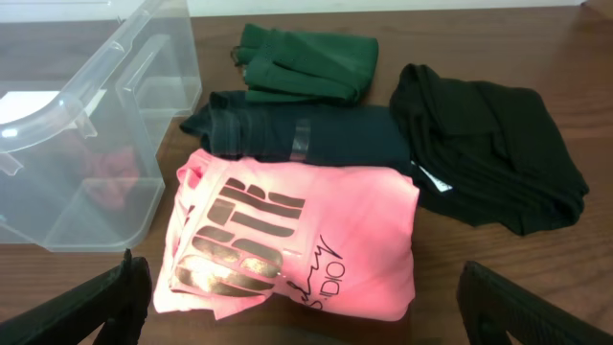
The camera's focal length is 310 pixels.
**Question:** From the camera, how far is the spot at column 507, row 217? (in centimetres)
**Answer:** around 24.9 cm

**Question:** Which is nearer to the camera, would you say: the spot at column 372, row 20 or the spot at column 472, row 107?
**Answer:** the spot at column 472, row 107

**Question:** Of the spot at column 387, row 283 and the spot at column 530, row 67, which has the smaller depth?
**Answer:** the spot at column 387, row 283

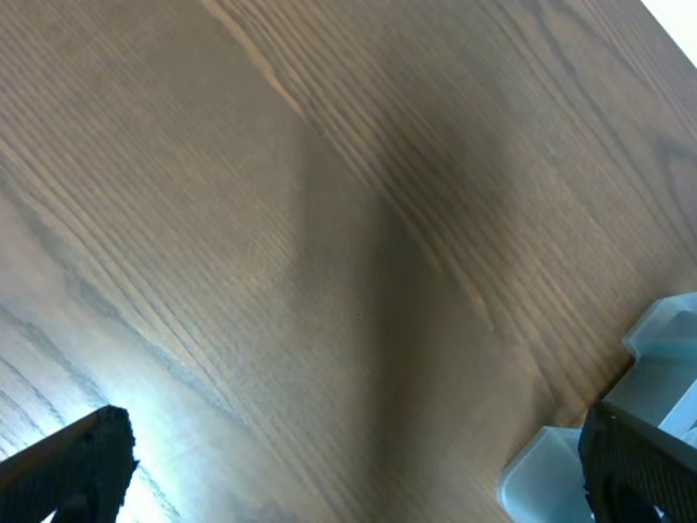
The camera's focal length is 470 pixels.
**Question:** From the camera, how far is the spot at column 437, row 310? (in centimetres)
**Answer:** around 36.3 cm

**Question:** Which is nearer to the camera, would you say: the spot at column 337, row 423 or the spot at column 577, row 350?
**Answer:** the spot at column 337, row 423

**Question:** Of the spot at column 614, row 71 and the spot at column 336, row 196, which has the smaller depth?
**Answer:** the spot at column 336, row 196

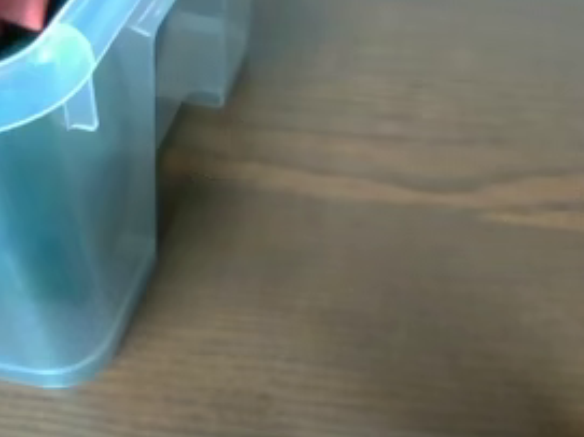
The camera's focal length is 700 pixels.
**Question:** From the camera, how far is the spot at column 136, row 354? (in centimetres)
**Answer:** around 26.0 cm

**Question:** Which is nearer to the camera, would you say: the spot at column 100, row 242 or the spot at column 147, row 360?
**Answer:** the spot at column 100, row 242

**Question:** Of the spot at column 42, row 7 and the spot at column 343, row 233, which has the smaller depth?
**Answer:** the spot at column 42, row 7

